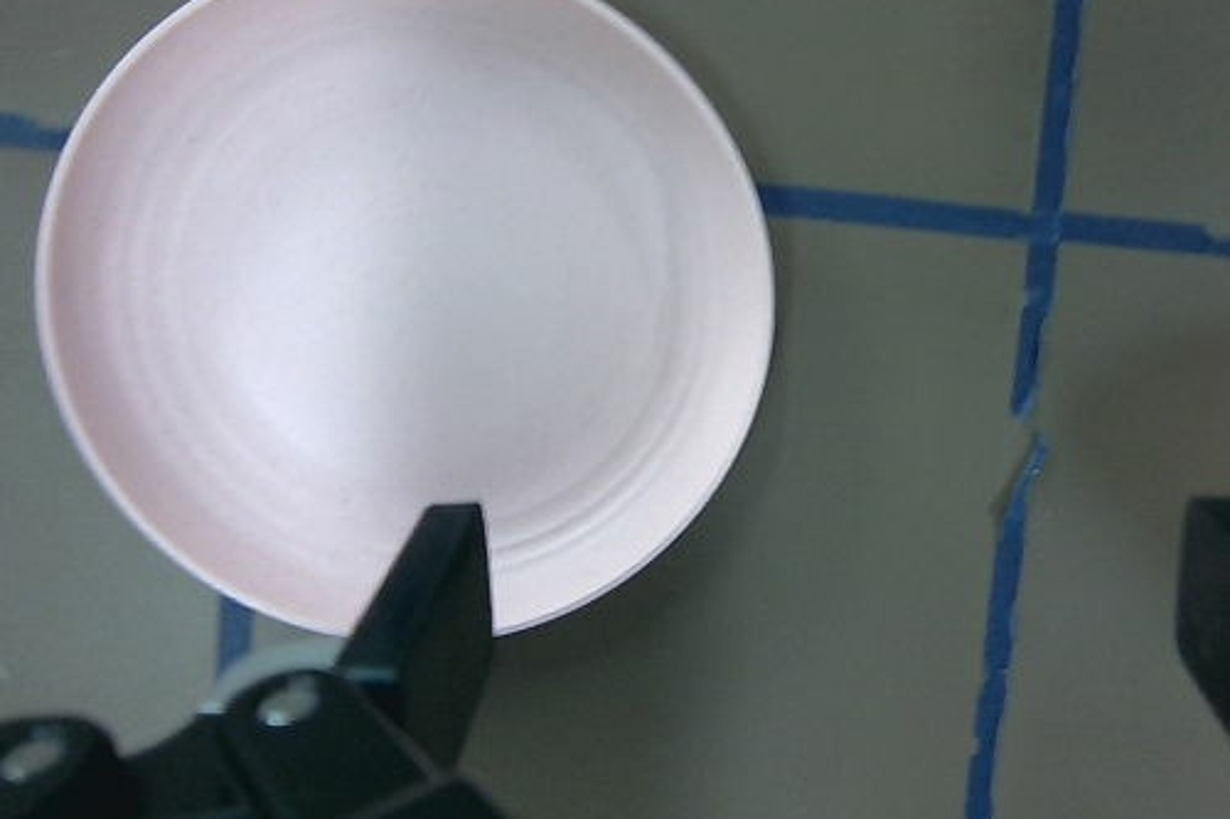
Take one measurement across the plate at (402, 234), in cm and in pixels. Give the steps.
Actual span ≈ 19.7 cm
Opposite edges: (35, 287), (771, 287)
Span in pixels = 771 − 35 = 736 px
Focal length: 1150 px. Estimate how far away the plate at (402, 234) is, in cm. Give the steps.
Distance from the camera = focal length × actual span ÷ span in pixels = 1150 × 19.7 ÷ 736 = 30.8 cm
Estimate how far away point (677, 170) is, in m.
0.34
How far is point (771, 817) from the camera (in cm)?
37.5
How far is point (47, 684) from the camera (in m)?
0.34
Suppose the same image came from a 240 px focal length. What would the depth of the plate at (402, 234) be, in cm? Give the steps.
Distance from the camera = focal length × actual span ÷ span in pixels = 240 × 19.7 ÷ 736 = 6.4 cm
